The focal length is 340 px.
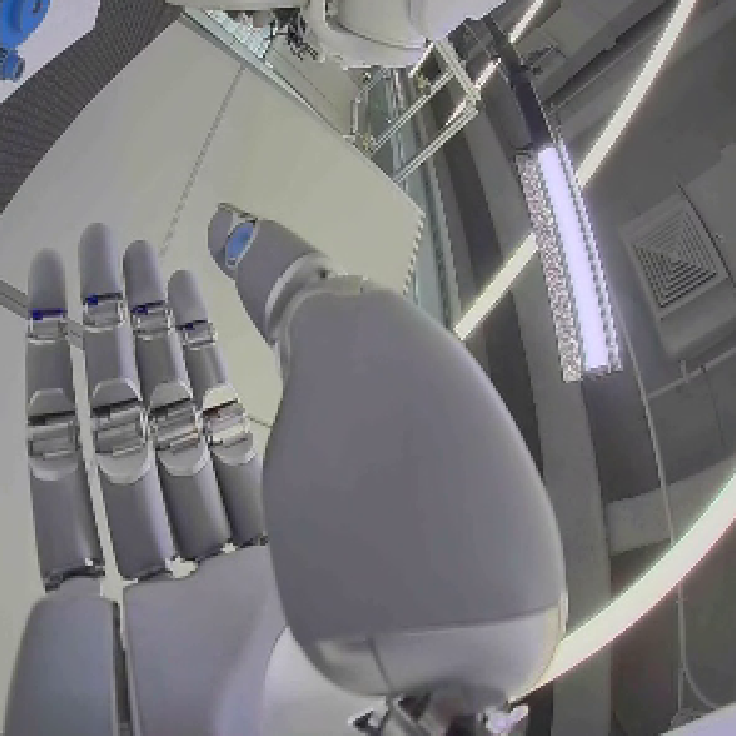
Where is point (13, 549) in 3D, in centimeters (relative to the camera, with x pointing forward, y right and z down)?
(74.3, -128.3, 59.5)

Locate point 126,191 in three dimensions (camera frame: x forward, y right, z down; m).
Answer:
(0.889, -0.805, -0.486)

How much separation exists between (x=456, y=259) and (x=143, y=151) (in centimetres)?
258.3

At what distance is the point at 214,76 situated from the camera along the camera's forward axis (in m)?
0.979

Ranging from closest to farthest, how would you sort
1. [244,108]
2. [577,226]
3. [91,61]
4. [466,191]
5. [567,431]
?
1. [91,61]
2. [577,226]
3. [244,108]
4. [567,431]
5. [466,191]

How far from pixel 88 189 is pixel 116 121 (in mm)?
221

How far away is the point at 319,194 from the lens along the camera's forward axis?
50.79 inches

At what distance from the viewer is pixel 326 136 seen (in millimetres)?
1260

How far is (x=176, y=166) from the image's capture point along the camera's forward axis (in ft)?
3.187

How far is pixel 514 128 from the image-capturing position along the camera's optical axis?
2.649m

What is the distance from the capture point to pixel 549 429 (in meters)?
2.326

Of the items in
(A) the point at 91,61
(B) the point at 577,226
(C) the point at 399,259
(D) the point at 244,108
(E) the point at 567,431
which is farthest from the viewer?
(E) the point at 567,431

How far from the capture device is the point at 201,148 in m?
1.008

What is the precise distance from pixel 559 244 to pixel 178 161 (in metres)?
1.163

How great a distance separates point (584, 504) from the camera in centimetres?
207.5

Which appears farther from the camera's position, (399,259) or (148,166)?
(399,259)

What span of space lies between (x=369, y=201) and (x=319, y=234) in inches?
11.05

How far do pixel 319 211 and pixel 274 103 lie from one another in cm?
39.5

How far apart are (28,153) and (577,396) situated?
8.969 ft

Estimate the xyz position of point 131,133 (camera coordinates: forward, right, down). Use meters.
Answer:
(0.863, -0.793, -0.658)

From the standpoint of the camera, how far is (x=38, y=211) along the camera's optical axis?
721 mm

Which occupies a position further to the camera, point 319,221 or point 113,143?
point 319,221
